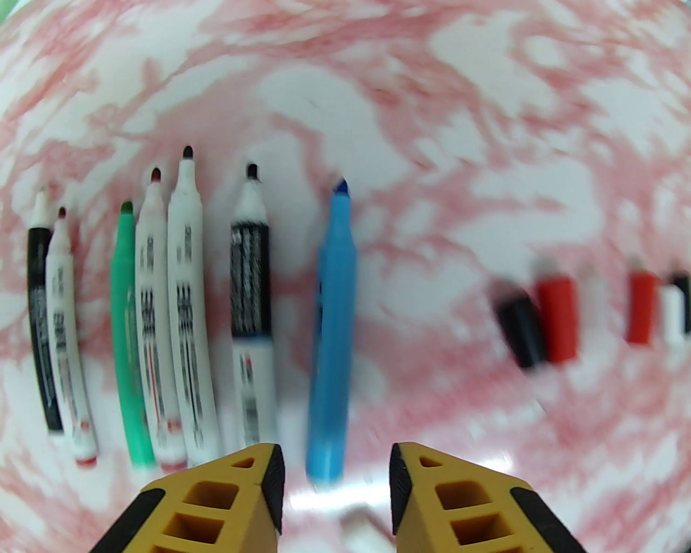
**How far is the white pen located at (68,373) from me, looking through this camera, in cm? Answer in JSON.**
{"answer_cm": 12.9}

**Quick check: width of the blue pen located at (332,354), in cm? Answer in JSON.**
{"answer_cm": 1.4}

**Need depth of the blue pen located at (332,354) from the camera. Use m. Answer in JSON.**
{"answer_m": 0.130}

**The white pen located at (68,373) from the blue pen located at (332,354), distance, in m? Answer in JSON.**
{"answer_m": 0.124}

